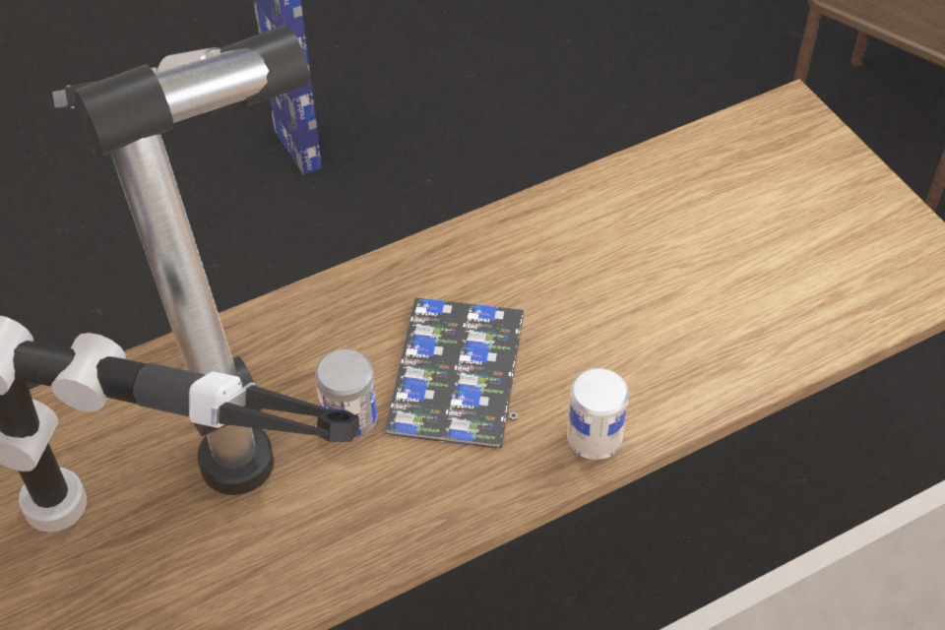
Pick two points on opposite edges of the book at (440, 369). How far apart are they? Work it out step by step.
Physical size: about 15.7 cm
Edges: (399, 363), (512, 381)
Size in the image = sqrt((512 - 399)^2 + (381 - 363)^2) = 114 px
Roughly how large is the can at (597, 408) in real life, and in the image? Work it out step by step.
Physical size: about 12.4 cm
Edges: (593, 459), (601, 368)
Size in the image = sqrt((601 - 593)^2 + (459 - 368)^2) = 91 px
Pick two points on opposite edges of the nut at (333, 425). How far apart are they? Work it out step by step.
Physical size: about 4.3 cm
Edges: (317, 425), (358, 425)
Size in the image = 358 - 317 = 41 px
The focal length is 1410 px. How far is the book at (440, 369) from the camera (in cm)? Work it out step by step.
Distance from the camera = focal length * physical size / size in the image = 1410 * 15.7 / 114 = 194.2 cm
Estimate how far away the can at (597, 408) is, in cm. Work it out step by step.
Distance from the camera = focal length * physical size / size in the image = 1410 * 12.4 / 91 = 192.1 cm
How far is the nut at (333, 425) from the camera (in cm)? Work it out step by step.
Distance from the camera = focal length * physical size / size in the image = 1410 * 4.3 / 41 = 147.9 cm
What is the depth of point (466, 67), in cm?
361.9
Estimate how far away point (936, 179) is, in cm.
318.6
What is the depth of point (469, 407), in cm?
188.5
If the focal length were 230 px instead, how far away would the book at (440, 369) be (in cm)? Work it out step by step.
Distance from the camera = focal length * physical size / size in the image = 230 * 15.7 / 114 = 31.7 cm
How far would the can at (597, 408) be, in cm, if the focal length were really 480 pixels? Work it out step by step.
Distance from the camera = focal length * physical size / size in the image = 480 * 12.4 / 91 = 65.4 cm
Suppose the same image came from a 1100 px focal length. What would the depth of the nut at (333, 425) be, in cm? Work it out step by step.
Distance from the camera = focal length * physical size / size in the image = 1100 * 4.3 / 41 = 115.4 cm
